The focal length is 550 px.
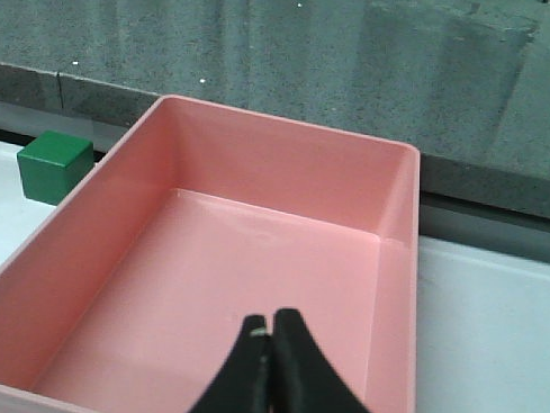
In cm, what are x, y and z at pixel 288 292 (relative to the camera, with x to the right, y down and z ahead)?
(1.1, 7.2, 46.9)

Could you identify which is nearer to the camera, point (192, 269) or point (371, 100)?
point (192, 269)

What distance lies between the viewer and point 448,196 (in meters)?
0.527

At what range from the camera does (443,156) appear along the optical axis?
506 millimetres

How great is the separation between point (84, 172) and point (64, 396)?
23.0 centimetres

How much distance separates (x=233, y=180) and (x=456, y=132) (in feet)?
0.734

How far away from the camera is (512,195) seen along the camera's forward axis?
1.676ft

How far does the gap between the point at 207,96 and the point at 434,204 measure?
246 millimetres

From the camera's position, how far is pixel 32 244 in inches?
13.41

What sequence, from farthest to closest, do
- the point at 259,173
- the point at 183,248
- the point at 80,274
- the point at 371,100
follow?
the point at 371,100
the point at 259,173
the point at 183,248
the point at 80,274

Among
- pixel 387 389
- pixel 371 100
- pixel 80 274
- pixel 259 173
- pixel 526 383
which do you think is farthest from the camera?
pixel 371 100

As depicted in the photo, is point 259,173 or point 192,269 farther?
point 259,173

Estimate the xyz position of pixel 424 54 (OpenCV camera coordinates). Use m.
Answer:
(0.190, -0.193, 0.708)

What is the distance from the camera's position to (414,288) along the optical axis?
0.356m

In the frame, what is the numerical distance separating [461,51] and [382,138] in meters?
0.319

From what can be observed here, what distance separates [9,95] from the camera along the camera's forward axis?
1.832 feet

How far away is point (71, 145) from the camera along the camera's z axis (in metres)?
0.518

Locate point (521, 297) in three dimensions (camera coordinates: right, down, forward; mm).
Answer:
(222, 82, 507)

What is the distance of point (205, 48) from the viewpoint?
2.077 feet

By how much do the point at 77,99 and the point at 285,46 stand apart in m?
0.258

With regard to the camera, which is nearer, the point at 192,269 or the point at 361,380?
the point at 361,380

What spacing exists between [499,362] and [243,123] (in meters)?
0.294

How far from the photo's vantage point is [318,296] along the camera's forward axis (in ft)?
1.542
